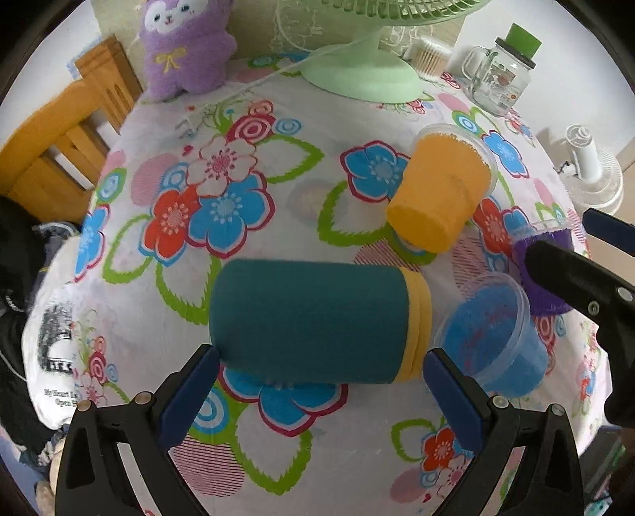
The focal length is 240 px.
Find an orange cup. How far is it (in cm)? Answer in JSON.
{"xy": [440, 190], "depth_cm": 13.6}
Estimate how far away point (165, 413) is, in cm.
5.8
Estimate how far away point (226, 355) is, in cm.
11.6
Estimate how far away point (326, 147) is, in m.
0.207
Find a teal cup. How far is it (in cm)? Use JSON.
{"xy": [309, 321], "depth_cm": 11.1}
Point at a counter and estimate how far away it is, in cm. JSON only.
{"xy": [278, 166], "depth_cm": 19.7}
